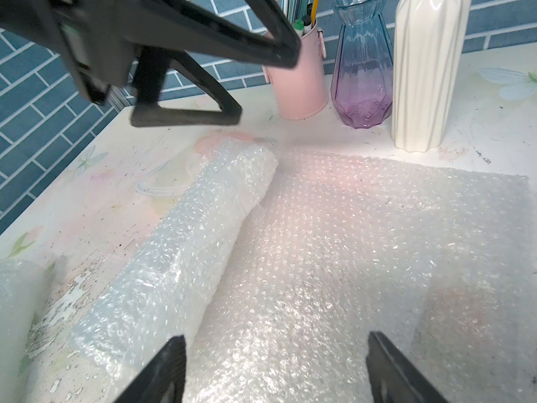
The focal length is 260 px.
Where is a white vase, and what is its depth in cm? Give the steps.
Pixel: (426, 60)
Edge pixels: (394, 52), (459, 59)
Span in pixels = sqrt((459 - 394)^2 + (59 - 52)^2) = 65 px
Real span: about 6.1 cm
Distance = focal length * real span / span in pixels = 260 * 6.1 / 65 = 24.4 cm
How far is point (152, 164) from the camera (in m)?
0.519
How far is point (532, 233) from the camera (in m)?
0.227
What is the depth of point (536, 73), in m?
0.343
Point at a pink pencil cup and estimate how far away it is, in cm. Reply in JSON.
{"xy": [300, 79], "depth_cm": 39.9}
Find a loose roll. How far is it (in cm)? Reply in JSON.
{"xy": [186, 246], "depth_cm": 23.4}
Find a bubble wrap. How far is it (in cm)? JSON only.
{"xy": [374, 257], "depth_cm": 25.7}
